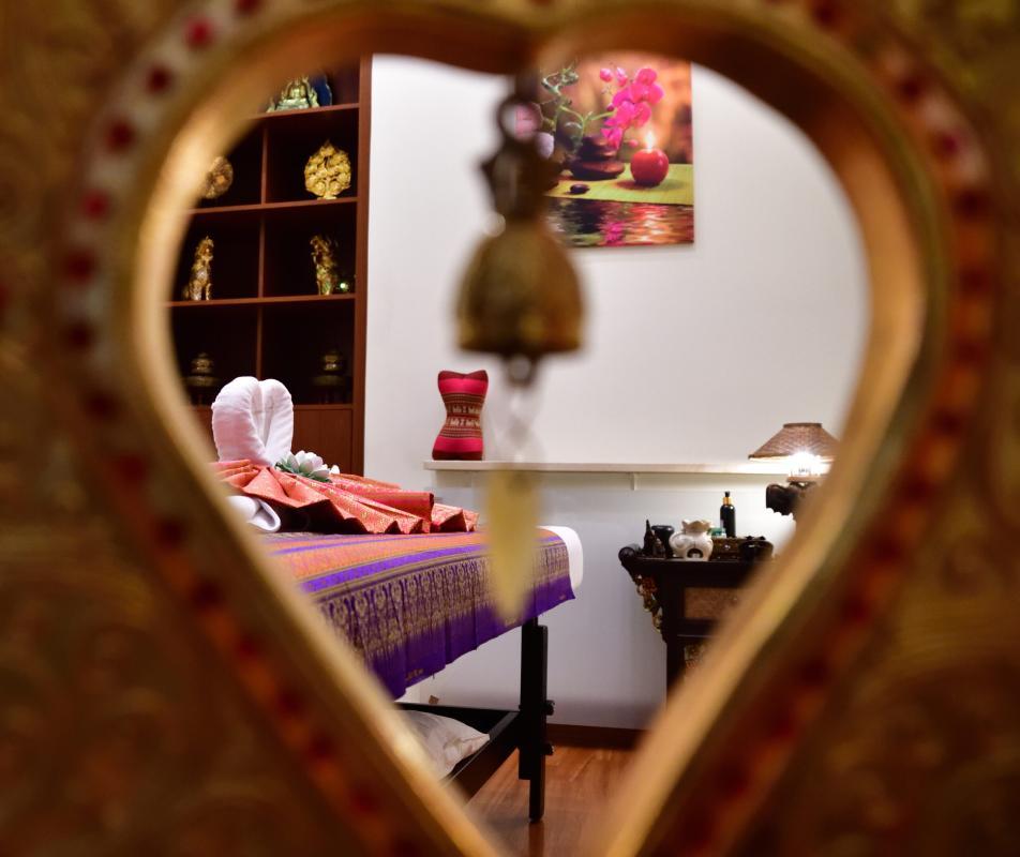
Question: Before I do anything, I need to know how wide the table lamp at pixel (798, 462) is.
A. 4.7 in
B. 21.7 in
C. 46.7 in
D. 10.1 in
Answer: D

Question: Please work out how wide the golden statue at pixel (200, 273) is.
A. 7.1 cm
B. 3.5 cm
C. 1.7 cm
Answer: A

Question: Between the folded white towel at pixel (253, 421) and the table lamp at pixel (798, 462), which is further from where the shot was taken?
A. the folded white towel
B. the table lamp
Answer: B

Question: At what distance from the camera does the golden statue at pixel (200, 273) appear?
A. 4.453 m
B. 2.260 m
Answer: A

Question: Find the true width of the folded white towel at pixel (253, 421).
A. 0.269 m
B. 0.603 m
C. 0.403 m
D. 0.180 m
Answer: D

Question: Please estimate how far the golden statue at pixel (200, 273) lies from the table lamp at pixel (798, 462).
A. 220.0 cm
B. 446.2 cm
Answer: A

